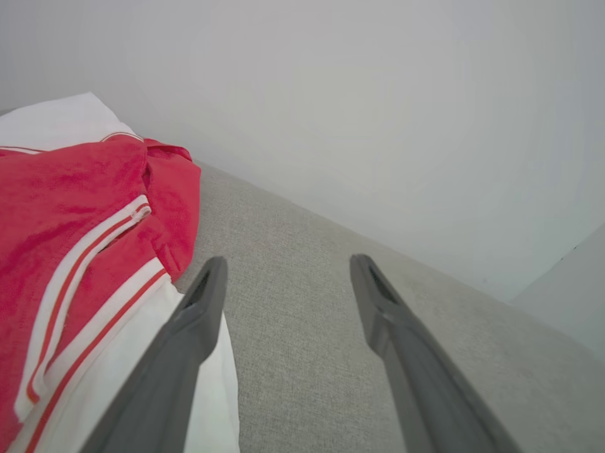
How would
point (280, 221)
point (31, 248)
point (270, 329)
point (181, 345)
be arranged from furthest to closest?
point (280, 221), point (270, 329), point (31, 248), point (181, 345)

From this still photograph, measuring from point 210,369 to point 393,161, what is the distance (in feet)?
1.604

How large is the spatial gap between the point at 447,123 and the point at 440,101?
41 mm

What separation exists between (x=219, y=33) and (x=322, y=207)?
1.158 feet

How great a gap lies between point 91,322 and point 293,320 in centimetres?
15.0

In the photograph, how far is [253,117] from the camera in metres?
0.529

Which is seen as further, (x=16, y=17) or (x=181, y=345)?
(x=16, y=17)

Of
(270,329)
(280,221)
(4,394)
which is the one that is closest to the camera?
(4,394)

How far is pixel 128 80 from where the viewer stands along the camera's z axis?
19.49 inches

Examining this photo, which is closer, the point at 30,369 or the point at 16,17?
the point at 30,369

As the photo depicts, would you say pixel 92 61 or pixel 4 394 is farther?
pixel 92 61

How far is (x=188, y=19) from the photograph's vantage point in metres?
0.444

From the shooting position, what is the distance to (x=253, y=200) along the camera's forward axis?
0.399m

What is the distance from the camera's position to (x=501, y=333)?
0.427 meters

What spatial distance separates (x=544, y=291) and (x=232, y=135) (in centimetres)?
78.3

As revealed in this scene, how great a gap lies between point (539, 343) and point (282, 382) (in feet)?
1.478

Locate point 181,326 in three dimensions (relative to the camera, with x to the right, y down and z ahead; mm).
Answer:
(-29, 24, 74)

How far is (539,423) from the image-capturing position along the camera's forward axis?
12.53 inches

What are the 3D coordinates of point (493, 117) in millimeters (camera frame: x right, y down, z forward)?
(326, -187, 534)

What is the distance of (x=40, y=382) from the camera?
15.8cm

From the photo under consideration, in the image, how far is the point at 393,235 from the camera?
2.213 feet

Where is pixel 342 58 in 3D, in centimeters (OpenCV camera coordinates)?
(6.2, -26.1, 47.6)

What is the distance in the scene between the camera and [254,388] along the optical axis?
0.212 meters
